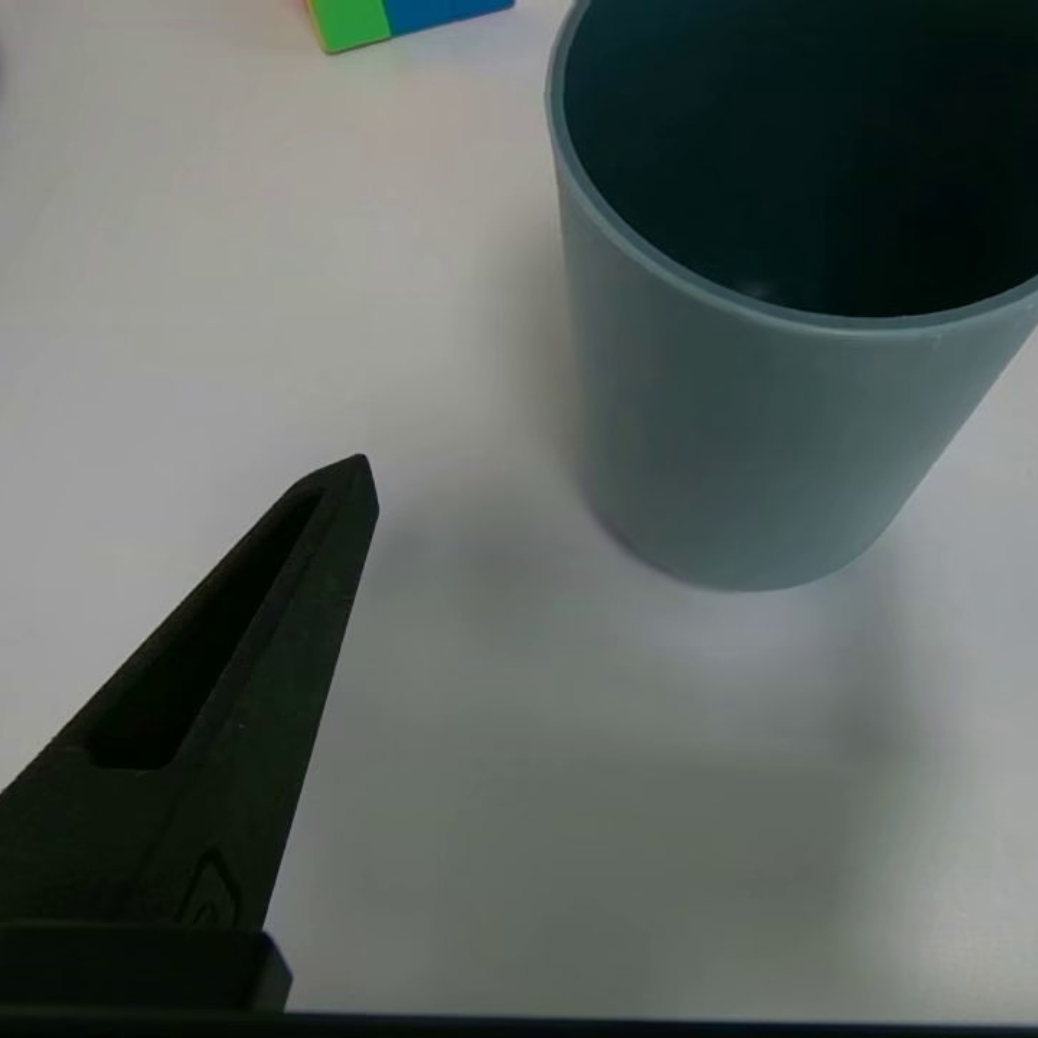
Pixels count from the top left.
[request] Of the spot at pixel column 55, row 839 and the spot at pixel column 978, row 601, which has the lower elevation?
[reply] the spot at pixel column 978, row 601
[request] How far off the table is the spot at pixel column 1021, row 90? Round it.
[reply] 4 in
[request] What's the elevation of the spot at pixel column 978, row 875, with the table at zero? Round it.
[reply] 0 in
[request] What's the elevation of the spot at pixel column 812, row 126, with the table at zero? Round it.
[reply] 3 in
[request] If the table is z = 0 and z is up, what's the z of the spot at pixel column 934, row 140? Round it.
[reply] 3 in
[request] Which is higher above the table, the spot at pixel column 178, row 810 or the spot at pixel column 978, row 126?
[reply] the spot at pixel column 178, row 810
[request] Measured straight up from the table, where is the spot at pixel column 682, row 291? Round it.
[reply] 4 in
